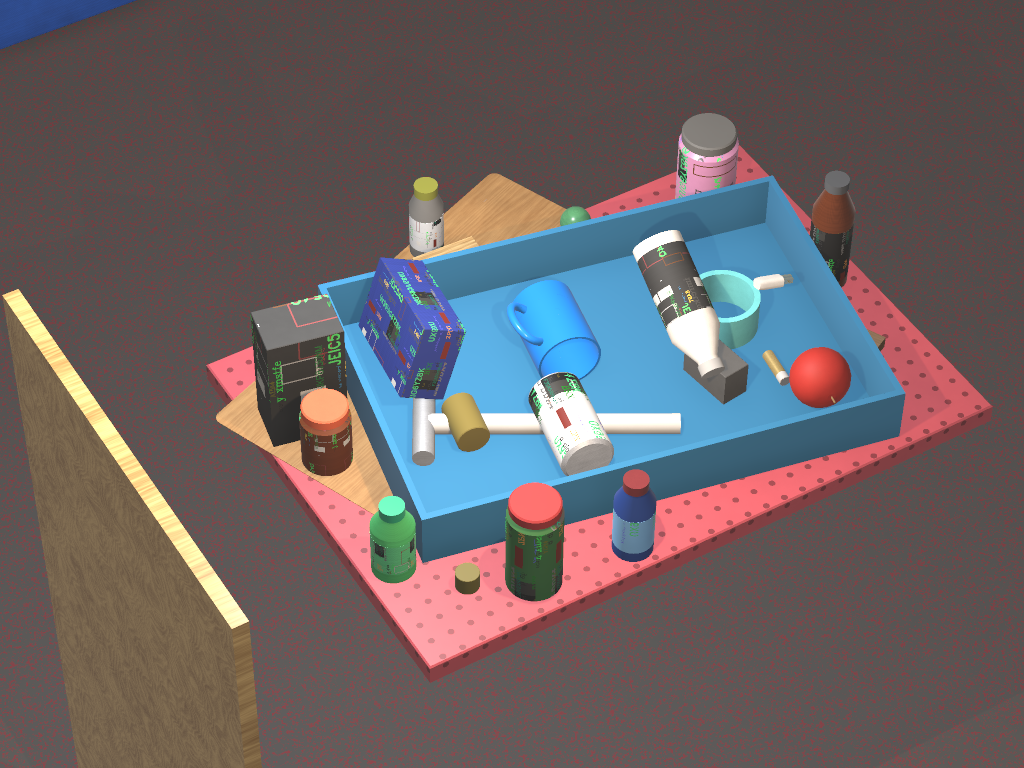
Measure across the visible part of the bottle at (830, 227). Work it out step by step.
Physical size ≈ 5.0 cm
Edge pixels: (811, 225), (852, 230)
Size in pixels = √((852 − 811)² + (230 − 225)²) = 41 px
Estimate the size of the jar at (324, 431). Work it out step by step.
Physical size ≈ 10.4 cm
Edge pixels: (323, 389), (327, 475)
Size in pixels = √((327 − 323)² + (475 − 389)²) = 86 px
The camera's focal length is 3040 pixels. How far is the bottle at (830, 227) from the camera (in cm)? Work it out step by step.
Depth = focal length × physical size ÷ size in pixels = 3040 × 5.0 ÷ 41 = 370.7 cm
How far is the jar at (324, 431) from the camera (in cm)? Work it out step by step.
Depth = focal length × physical size ÷ size in pixels = 3040 × 10.4 ÷ 86 = 367.6 cm
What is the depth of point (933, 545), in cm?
451.5
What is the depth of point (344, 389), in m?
3.585
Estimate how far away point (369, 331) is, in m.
3.686
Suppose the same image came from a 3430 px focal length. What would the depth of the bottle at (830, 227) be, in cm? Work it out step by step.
Depth = focal length × physical size ÷ size in pixels = 3430 × 5.0 ÷ 41 = 418.3 cm
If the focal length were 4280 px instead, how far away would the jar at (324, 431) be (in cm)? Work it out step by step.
Depth = focal length × physical size ÷ size in pixels = 4280 × 10.4 ÷ 86 = 517.6 cm
